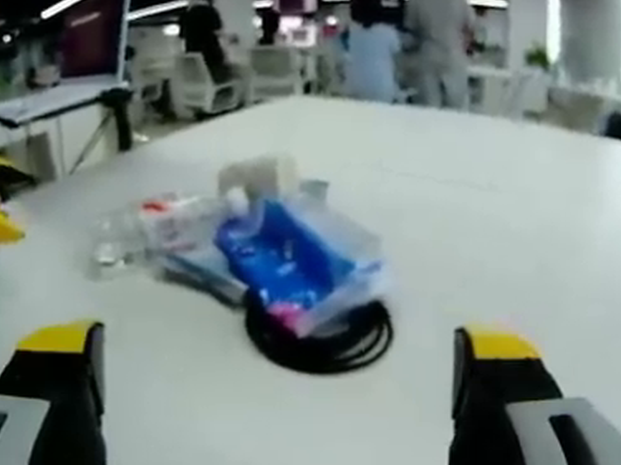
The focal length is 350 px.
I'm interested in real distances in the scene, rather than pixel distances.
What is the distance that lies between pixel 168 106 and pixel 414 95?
2.751m

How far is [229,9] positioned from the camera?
14.791 feet

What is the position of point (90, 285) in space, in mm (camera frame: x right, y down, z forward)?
(-214, 61, 296)

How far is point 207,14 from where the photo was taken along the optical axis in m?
2.846

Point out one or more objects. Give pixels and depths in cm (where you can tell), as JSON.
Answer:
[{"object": "cable coil", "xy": [318, 343]}, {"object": "blue packet", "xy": [292, 252], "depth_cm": 30.2}, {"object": "bottle", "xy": [133, 239], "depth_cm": 36.3}]

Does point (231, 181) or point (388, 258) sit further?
point (231, 181)

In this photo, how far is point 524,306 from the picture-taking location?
275 millimetres

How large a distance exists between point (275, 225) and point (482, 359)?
0.249 metres

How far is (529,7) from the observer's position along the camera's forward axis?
12.488 feet

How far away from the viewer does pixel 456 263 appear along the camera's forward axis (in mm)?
340

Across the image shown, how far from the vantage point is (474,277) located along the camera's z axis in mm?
319

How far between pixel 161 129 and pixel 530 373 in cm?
392.4

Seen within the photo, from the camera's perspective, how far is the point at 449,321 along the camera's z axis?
27.1 cm

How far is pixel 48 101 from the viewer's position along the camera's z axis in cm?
51.6

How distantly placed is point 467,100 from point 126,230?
9.233ft

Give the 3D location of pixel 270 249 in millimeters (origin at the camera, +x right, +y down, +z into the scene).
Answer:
(-36, 15, 318)

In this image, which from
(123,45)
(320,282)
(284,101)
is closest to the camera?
(320,282)

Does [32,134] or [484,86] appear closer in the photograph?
[32,134]
